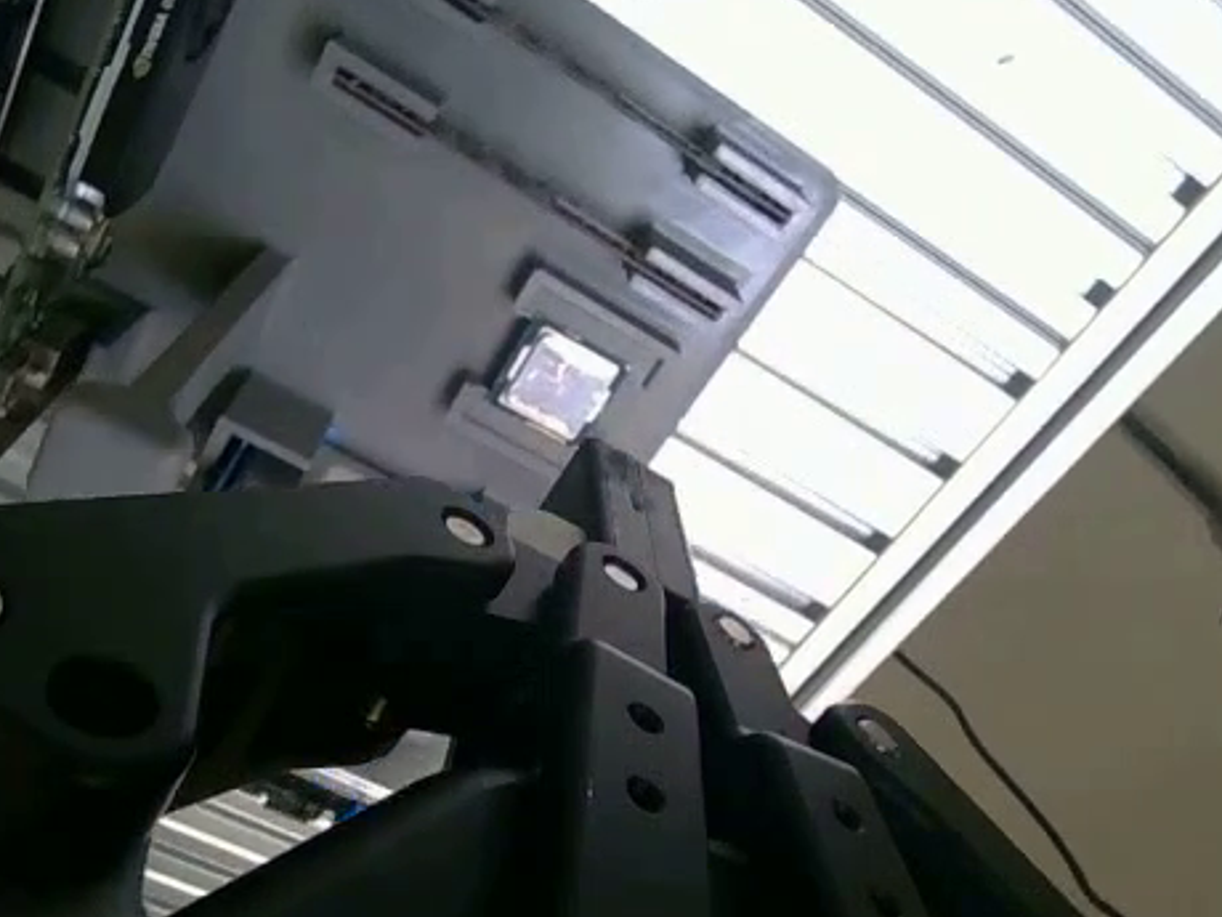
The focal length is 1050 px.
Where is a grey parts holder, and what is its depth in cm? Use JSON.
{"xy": [476, 163], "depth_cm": 32.8}
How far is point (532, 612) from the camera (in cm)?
11.4
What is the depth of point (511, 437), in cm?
37.1
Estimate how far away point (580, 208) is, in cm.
33.5
